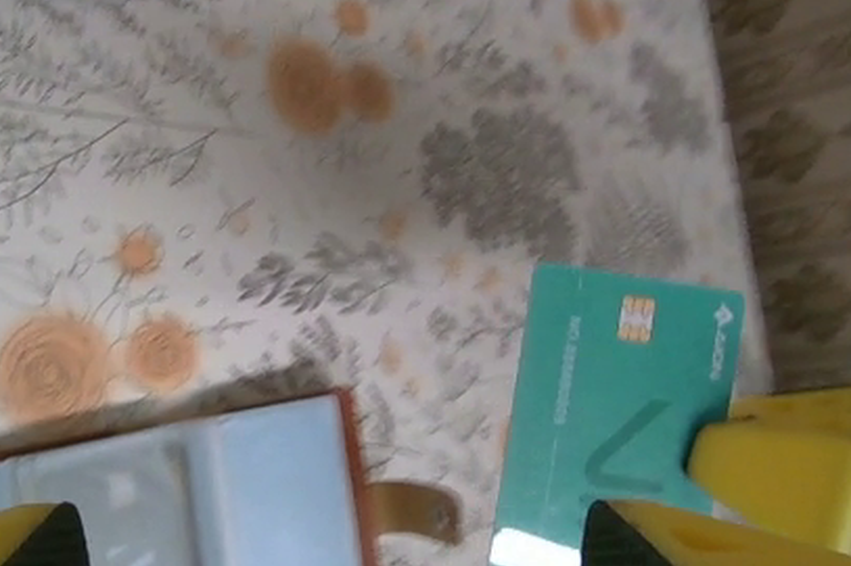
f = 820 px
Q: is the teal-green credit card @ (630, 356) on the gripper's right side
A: yes
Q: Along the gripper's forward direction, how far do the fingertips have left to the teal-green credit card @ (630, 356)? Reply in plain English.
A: 10.0 centimetres along the approach axis.
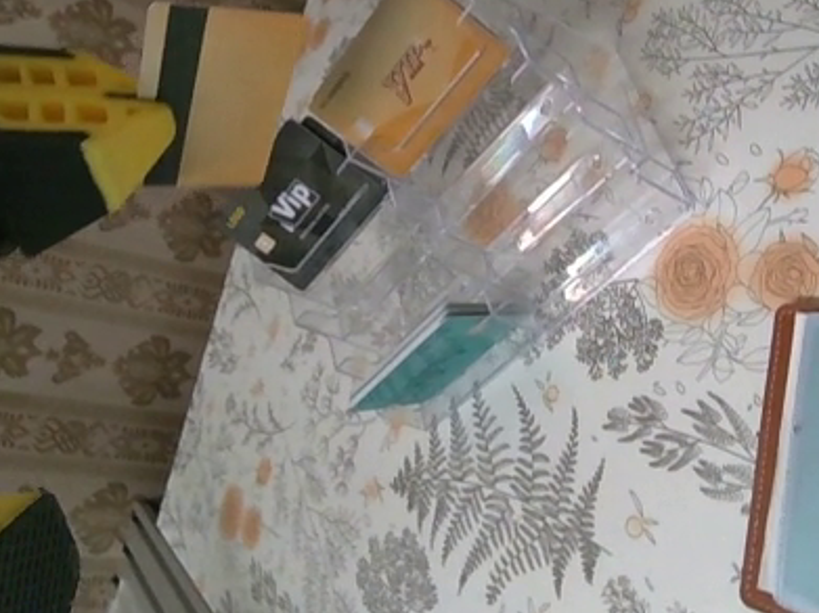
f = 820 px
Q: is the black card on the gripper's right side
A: no
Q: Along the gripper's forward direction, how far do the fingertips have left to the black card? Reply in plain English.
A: 30.6 centimetres along the approach axis.
